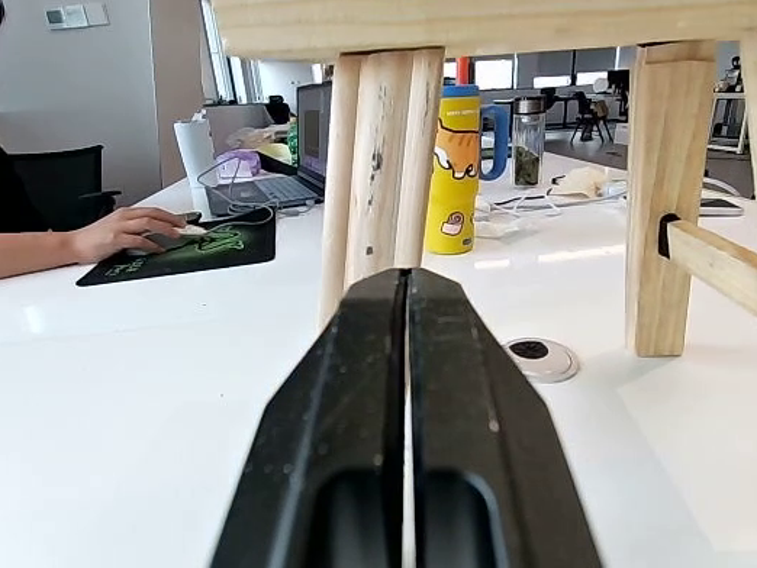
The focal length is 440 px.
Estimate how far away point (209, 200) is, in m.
0.96
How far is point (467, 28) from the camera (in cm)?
12.8
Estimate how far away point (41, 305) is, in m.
0.50
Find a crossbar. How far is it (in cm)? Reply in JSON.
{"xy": [718, 268], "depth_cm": 21.9}
